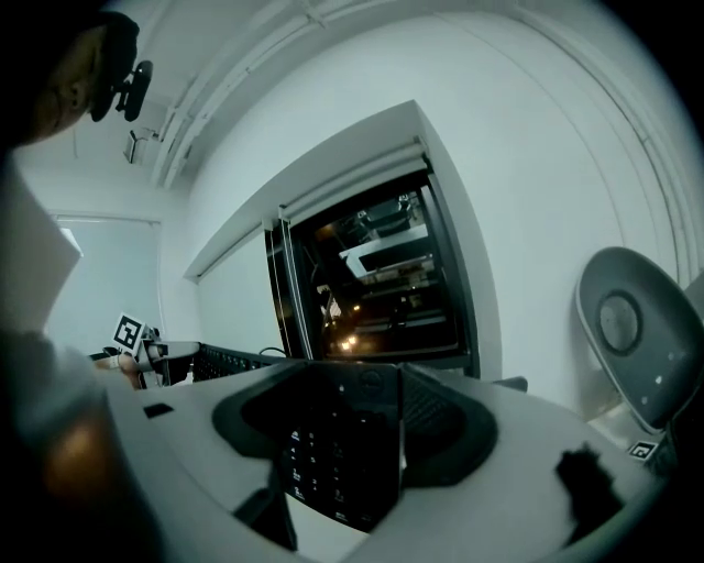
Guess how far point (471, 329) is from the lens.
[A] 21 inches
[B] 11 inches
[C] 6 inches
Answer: [A] 21 inches
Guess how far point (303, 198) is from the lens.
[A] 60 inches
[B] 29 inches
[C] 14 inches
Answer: [B] 29 inches
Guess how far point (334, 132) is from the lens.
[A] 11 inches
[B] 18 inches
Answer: [B] 18 inches
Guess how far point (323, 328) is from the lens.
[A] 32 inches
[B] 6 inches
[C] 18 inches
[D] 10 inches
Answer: [A] 32 inches
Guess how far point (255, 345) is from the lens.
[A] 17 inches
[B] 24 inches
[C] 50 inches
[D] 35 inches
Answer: [D] 35 inches
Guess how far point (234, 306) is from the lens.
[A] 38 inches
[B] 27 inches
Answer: [A] 38 inches
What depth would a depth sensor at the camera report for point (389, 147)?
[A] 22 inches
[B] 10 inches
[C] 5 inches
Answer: [A] 22 inches
